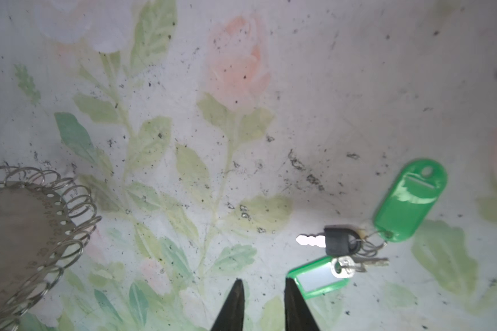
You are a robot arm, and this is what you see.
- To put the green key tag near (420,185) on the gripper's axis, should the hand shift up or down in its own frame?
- Up.
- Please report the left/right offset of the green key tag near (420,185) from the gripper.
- Right 8.6 centimetres.
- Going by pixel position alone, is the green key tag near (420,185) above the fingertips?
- Yes.
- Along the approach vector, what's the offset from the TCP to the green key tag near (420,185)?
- ~3.2 centimetres.
